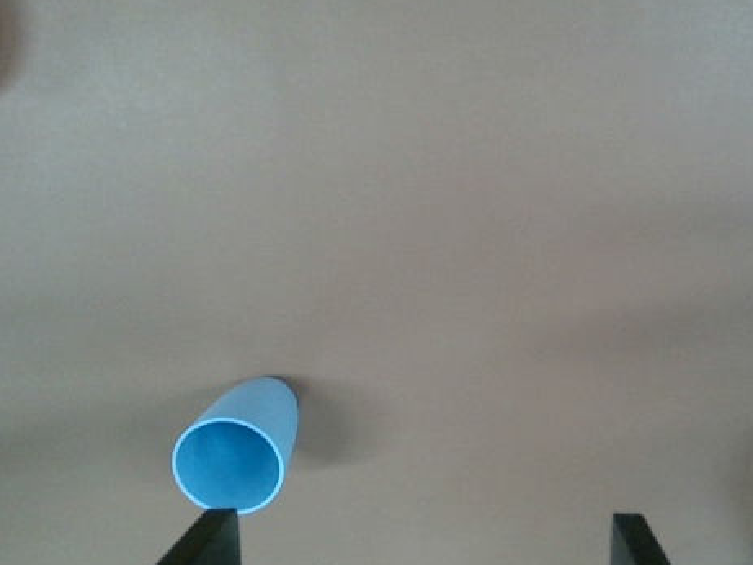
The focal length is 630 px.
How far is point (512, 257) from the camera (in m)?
0.525
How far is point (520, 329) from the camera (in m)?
0.542
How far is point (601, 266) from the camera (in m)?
0.531
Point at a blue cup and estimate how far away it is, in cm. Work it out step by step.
Pixel: (231, 458)
Edge pixels: (193, 501), (295, 398)
Apparent size = √((295 − 193)² + (501 − 398)²) = 145 px
True size ≈ 11.0 cm
Depth = focal length × true size ÷ apparent size = 630 × 11.0 ÷ 145 = 47.8 cm
